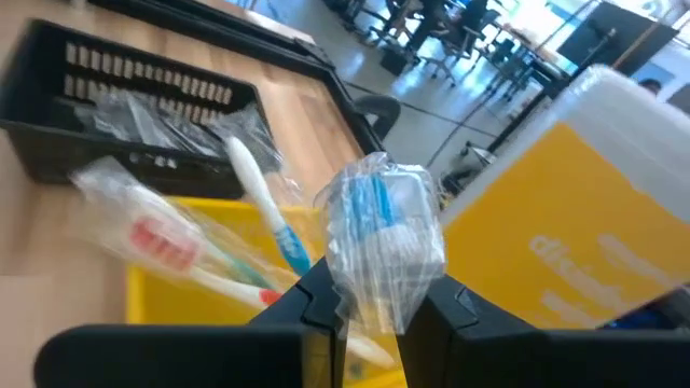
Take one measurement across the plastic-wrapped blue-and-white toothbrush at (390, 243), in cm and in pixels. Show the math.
Actual size ~ 2.4 cm
Edges: (328, 242), (443, 244)
Size in the image = sqrt((443 - 328)**2 + (244 - 242)**2) = 115 px
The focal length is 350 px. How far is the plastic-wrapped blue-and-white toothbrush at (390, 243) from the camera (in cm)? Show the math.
Distance from the camera = focal length * actual size / size in the image = 350 * 2.4 / 115 = 7.3 cm
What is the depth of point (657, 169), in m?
0.136
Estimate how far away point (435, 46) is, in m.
4.457
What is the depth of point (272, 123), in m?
0.388
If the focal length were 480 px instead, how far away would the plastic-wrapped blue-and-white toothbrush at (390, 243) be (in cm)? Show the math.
Distance from the camera = focal length * actual size / size in the image = 480 * 2.4 / 115 = 10.0 cm
